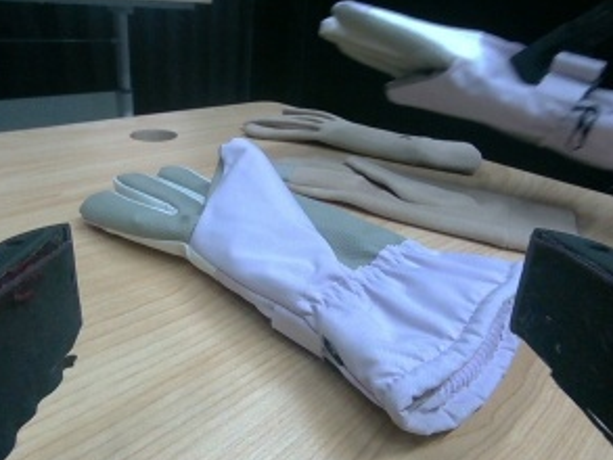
distance from camera to point (82, 128) (centimetres)?
Answer:
Approximately 46.7cm.
Estimate the distance that separates point (174, 262) and point (231, 448). Use centimetres.
Answer:
Close to 12.4cm.
What's the range from the camera to point (373, 157) (centimetres)?
Answer:
Its depth is about 48.1cm.
How far off is point (15, 352) from whoever took this picture (centimetres)?
Answer:
I'd estimate 6.5cm.
Seen from the camera, which is farther off, point (231, 448) or point (174, 262)?
Answer:
Point (174, 262), it's more distant.
Work out how far point (331, 352) is from the camera's viewpoint. Use centimetres.
Answer:
Somewhere near 17.4cm.
What's the range from the camera to point (222, 348) (centimetres)?
Answer:
19.3cm or so.
